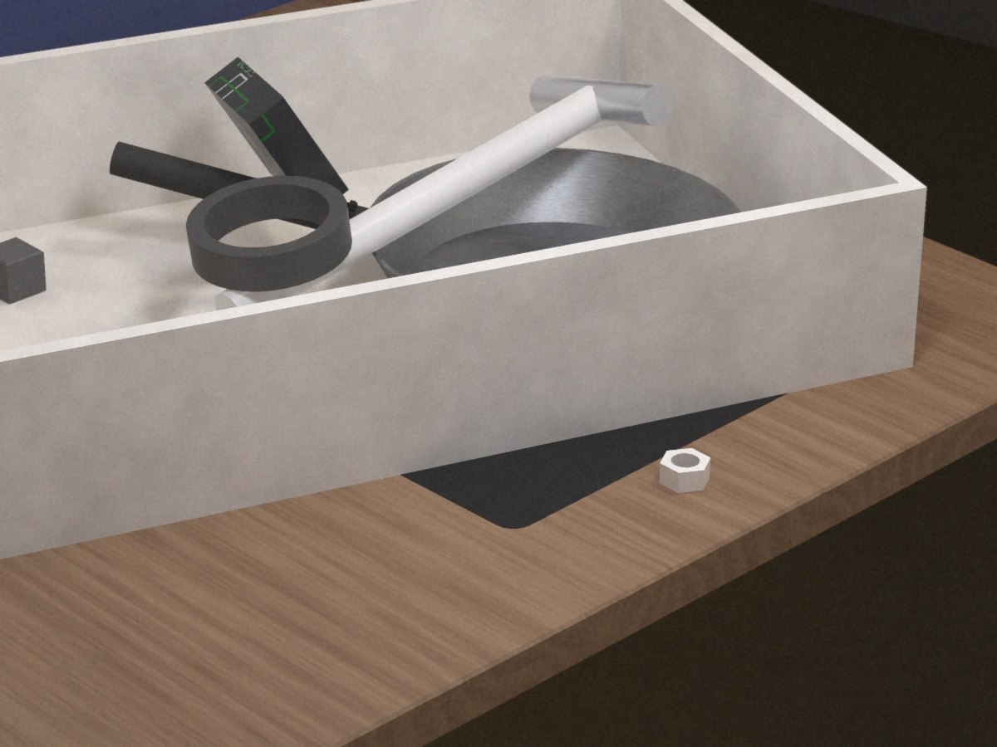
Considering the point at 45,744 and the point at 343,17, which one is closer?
the point at 45,744

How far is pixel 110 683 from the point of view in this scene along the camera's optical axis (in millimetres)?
1657

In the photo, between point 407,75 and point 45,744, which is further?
point 407,75

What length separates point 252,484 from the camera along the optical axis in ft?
5.93

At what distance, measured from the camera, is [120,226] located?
6.968 ft

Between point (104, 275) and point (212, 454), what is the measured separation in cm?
30.5

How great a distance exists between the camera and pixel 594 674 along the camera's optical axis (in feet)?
10.21

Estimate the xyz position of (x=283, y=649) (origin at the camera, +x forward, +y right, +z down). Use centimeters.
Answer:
(168.6, -11.2, 14.4)

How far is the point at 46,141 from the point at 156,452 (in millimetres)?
393

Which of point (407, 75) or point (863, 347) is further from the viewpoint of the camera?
point (407, 75)

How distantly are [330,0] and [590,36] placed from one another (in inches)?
12.66

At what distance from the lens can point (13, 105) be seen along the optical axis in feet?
6.82

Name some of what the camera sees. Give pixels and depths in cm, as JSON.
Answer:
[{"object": "box", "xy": [270, 125], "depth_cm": 199.0}, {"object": "nut", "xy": [685, 471], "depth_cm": 182.6}]

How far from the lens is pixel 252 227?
6.966ft

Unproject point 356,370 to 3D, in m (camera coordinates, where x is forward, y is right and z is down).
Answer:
(1.803, -0.079, -0.002)

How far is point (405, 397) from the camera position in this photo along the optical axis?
1.82 meters

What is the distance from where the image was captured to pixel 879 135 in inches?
166.67

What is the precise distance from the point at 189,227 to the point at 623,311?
27.7 centimetres
